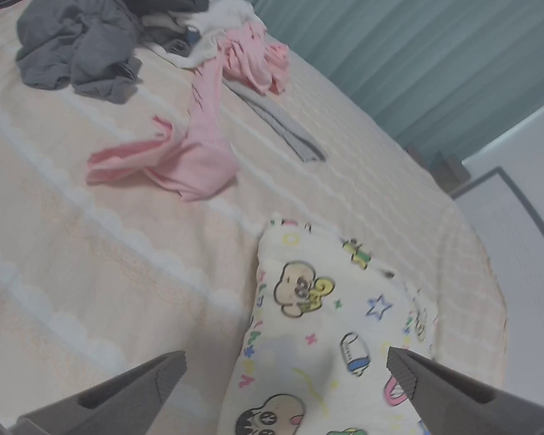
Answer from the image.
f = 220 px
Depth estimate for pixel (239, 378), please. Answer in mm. 113 millimeters
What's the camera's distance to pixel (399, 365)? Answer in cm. 7 centimeters
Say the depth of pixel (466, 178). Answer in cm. 111 centimeters
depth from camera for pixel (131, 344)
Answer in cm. 11 centimeters
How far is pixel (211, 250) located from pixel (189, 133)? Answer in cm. 14 centimeters
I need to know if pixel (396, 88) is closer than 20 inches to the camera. no
